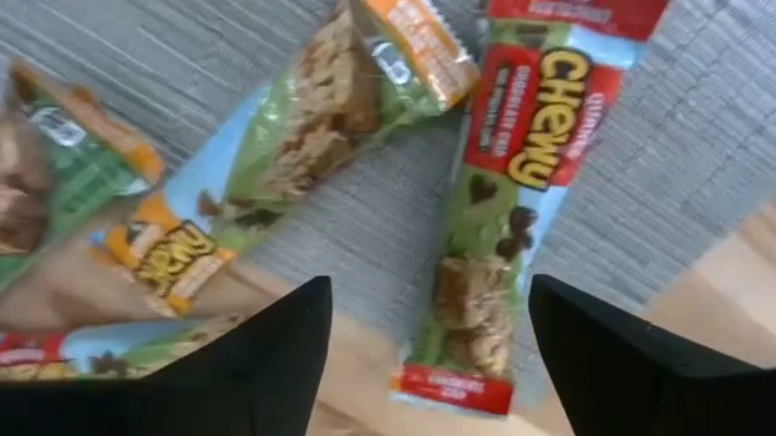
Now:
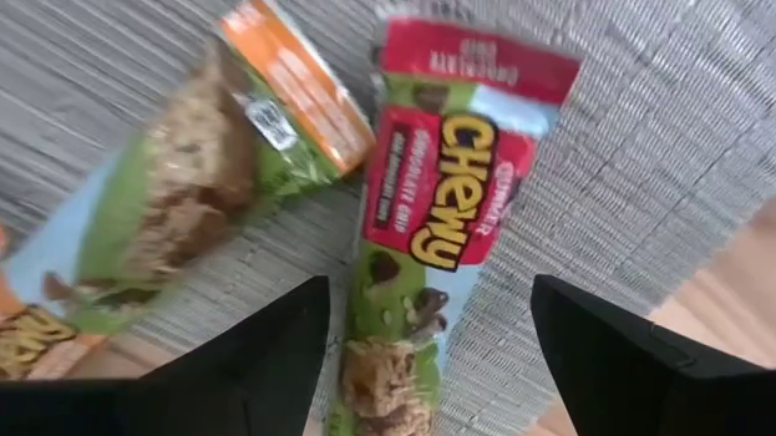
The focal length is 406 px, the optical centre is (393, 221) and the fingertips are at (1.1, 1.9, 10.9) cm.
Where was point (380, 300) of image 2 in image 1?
[477, 218]
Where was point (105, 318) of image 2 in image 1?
[240, 235]
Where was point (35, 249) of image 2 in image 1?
[190, 173]
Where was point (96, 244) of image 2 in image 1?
[243, 166]
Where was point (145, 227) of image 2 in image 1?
[284, 151]
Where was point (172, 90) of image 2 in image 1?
[304, 35]
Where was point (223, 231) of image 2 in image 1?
[346, 156]
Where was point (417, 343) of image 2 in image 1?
[508, 257]
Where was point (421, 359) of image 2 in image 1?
[509, 274]
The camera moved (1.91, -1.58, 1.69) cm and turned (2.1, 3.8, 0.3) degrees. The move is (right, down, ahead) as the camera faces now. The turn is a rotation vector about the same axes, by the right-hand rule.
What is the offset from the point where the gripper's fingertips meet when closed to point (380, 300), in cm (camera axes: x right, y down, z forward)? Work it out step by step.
In image 1: (477, 218)
Lens distortion: small
Corrected for the turn = (477, 218) rotated by (-2.1, -3.8, -0.3) degrees = (449, 232)
Parallax in x = 449 - 380 = 69 px
Pixels from centre = 449 - 393 = 56 px
Depth = (focal length * move right - pixels from centre * move ahead) / parallax = (406 * 1.91 - 56 * 1.69) / 69 = (775.46 - 94.64) / 69 = 680.82 / 69 = 9.9 cm
Right of the camera = (x - centre x) * depth / focal length = (380 - 393) * 9.9 / 406 = -0.3 cm
Down from the camera = (y - centre y) * depth / focal length = (300 - 221) * 9.9 / 406 = 1.9 cm
Offset = (right, down, depth) - fingertips = (-0.3, 1.9, 9.9) - (1.1, 1.9, 10.9) = (-1.4, 0.0, -1.0) cm
If I closed now, would that point be between the fingertips? yes
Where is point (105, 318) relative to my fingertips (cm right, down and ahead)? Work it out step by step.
In image 1: (240, 235)
Lens distortion: small
Corrected for the turn = (240, 235) rotated by (-2.1, -3.8, -0.3) degrees = (208, 251)
Parallax in x = 208 - 105 = 103 px
Pixels from centre = 208 - 393 = -185 px
Depth = (focal length * move right - pixels from centre * move ahead) / parallax = (406 * 1.91 - (-185) * 1.69) / 103 = (775.46 - (-312.65)) / 103 = 1088.11 / 103 = 10.6 cm
Right of the camera = (x - centre x) * depth / focal length = (105 - 393) * 10.6 / 406 = -7.5 cm
Down from the camera = (y - centre y) * depth / focal length = (318 - 221) * 10.6 / 406 = 2.5 cm
Offset = (right, down, depth) - fingertips = (-7.5, 2.5, 10.6) - (1.1, 1.9, 10.9) = (-8.6, 0.6, -0.3) cm
If I closed now, would that point be between the fingertips? no
